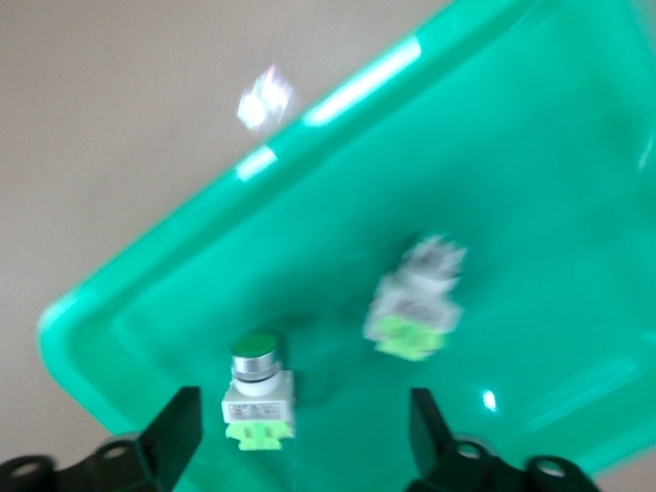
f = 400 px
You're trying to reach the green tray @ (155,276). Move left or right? Left
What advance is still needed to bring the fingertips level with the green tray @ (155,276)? Roughly 0.052 metres
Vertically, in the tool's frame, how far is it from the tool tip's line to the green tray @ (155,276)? Up by 0.044 metres
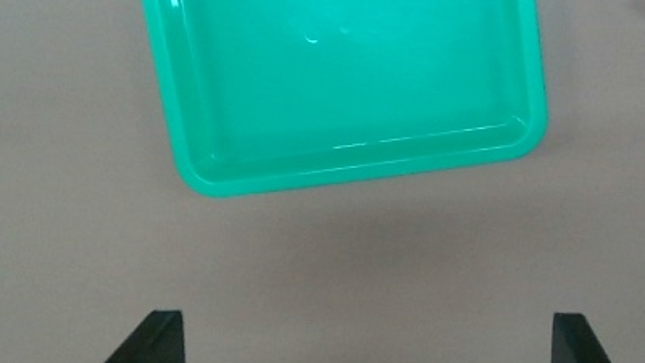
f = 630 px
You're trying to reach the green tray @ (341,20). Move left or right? Left
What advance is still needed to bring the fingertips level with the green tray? Roughly 0.404 metres
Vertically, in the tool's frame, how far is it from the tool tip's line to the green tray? Up by 0.090 metres
